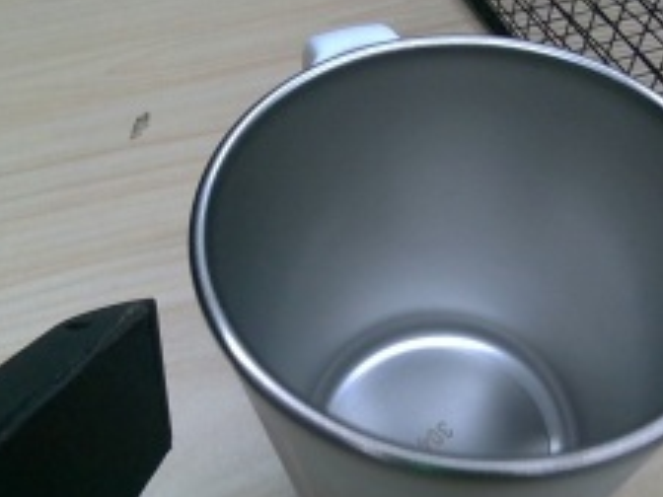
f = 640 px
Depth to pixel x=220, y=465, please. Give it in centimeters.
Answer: Roughly 18 cm
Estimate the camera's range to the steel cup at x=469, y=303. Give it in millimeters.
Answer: Roughly 153 mm
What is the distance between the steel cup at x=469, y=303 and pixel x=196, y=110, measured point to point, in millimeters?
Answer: Roughly 160 mm
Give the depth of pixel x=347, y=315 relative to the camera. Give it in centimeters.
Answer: Roughly 15 cm
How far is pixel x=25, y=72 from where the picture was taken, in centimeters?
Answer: Roughly 29 cm
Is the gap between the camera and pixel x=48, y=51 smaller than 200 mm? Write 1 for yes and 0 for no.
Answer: 0
